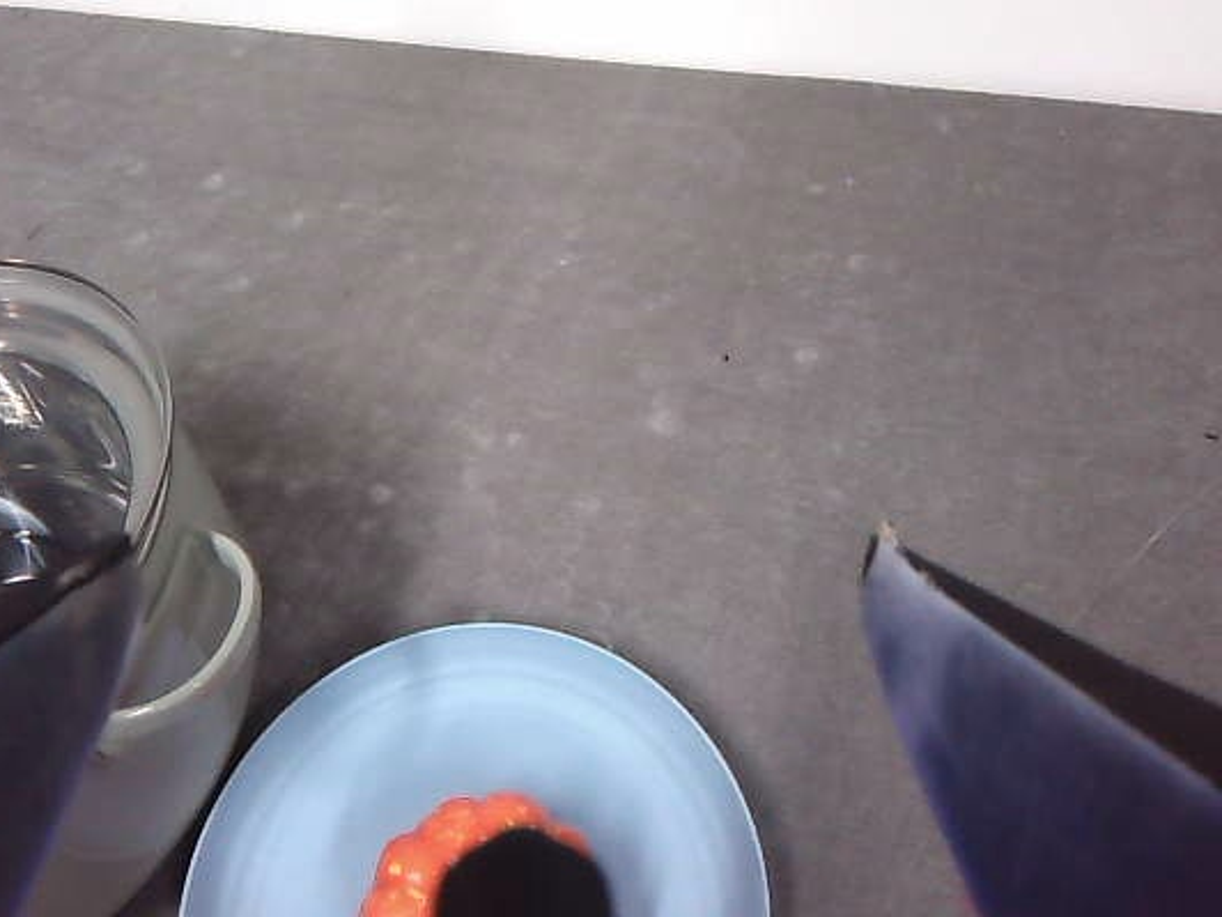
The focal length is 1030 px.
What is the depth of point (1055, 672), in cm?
9.5
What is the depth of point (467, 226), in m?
0.652
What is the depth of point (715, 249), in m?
0.614
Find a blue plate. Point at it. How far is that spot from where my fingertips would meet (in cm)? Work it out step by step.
Where the fingertips would meet: at (504, 562), depth ≈ 13.4 cm
Blue plate: at (478, 709), depth ≈ 42.0 cm
Ahead = object depth - fingertip depth = 42.0 - 13.4 = 28.6 cm
Right of the fingertips ≈ -1.1 cm
Down from the fingertips ≈ 11.5 cm
Total distance = √(ahead² + right² + down²) = √(28.6² + (-1.1)² + 11.5²) = 30.8 cm
